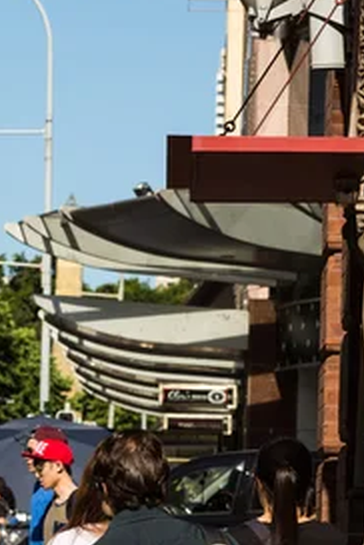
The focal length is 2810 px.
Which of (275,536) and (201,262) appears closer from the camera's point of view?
(275,536)

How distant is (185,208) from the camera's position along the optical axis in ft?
87.3

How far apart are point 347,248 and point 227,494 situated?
4.92m

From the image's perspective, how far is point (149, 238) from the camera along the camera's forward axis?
3053 centimetres

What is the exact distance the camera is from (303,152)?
16227 mm

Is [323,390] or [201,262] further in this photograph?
[201,262]

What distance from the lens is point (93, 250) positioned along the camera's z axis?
111 ft

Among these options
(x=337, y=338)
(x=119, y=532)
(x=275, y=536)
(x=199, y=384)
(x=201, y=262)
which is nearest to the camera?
(x=119, y=532)

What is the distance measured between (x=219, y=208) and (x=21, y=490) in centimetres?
1965

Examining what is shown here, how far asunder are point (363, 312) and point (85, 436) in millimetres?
23404

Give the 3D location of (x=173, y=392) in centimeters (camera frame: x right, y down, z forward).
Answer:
(-14, 188, 4406)

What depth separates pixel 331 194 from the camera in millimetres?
17640

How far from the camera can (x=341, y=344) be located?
1912 centimetres

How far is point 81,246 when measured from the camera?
3369 cm

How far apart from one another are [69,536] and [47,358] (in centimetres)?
4228

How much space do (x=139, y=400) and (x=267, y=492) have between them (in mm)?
44293

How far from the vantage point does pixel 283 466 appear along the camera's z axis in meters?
8.83

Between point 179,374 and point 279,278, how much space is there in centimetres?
1408

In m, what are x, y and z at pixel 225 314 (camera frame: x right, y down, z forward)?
(0.65, 0.63, 42.43)

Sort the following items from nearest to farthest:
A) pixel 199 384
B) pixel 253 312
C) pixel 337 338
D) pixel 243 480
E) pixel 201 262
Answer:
pixel 337 338, pixel 243 480, pixel 201 262, pixel 253 312, pixel 199 384

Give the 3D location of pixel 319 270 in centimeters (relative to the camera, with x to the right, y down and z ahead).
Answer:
(145, -2, 2968)

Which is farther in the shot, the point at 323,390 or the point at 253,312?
the point at 253,312

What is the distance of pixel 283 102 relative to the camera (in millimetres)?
46966
